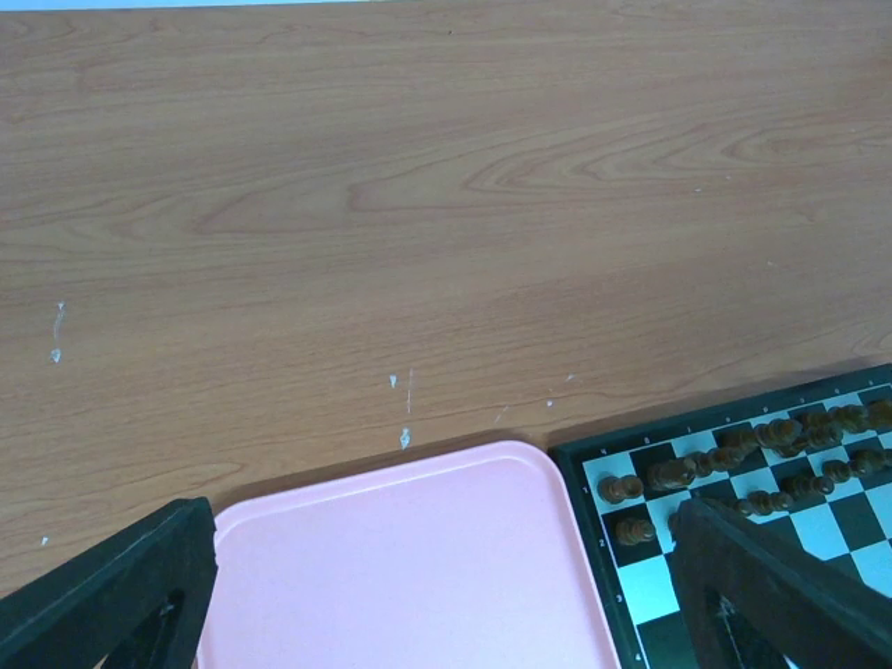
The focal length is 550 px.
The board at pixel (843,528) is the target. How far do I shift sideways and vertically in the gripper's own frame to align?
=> Right: 26.3 centimeters, down: 19.2 centimeters.
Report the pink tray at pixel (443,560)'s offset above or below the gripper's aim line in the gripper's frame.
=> Down: 18.4 centimeters.
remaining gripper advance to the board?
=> 19.9 centimeters.
